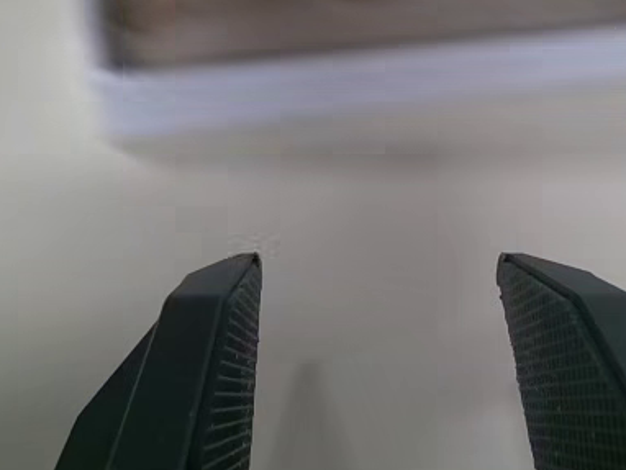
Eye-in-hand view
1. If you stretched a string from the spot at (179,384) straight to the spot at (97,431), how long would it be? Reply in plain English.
The 3D distance between the spot at (179,384) and the spot at (97,431) comes to 9mm.
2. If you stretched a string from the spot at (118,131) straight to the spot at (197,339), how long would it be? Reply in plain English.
The 3D distance between the spot at (118,131) and the spot at (197,339) comes to 95mm.
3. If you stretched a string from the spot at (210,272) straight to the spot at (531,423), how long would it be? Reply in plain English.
The 3D distance between the spot at (210,272) and the spot at (531,423) comes to 49mm.
